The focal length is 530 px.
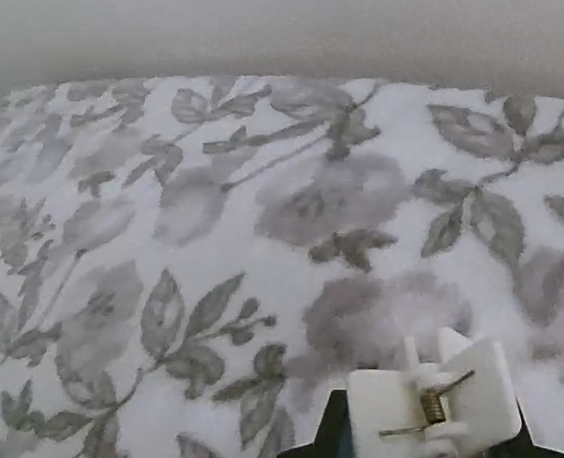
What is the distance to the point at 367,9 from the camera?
306mm

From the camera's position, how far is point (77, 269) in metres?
0.312

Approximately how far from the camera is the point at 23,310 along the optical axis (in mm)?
314

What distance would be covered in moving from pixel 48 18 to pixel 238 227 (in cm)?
42.1

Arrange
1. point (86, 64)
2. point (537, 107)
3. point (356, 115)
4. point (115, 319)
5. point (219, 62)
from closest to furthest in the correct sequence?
1. point (537, 107)
2. point (115, 319)
3. point (356, 115)
4. point (219, 62)
5. point (86, 64)

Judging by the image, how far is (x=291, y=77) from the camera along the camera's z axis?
1.148 ft

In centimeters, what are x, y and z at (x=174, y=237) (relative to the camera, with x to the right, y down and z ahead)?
(-5.9, 0.4, 28.8)

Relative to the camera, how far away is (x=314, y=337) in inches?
8.22

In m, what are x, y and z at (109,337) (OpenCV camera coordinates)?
(-0.091, 0.053, 0.261)

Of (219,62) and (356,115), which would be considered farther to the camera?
(219,62)

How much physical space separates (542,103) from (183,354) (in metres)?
0.213

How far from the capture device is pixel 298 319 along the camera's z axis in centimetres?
21.8

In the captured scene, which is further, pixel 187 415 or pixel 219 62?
pixel 219 62

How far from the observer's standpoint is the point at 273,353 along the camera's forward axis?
212 mm

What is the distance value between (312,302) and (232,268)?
0.166ft

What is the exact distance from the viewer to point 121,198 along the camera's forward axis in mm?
339

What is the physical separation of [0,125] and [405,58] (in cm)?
51.0

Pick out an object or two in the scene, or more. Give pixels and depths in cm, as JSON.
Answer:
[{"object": "white plastic clip", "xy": [431, 422], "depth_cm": 10.3}]
